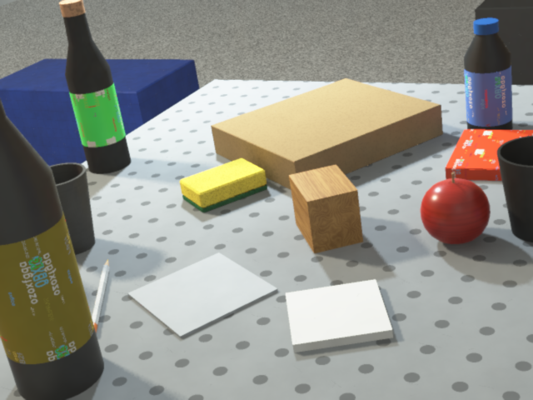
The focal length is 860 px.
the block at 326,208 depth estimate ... 86.5 cm
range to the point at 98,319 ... 81.8 cm
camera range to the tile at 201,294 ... 83.4 cm
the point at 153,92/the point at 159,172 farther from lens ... The point at 153,92
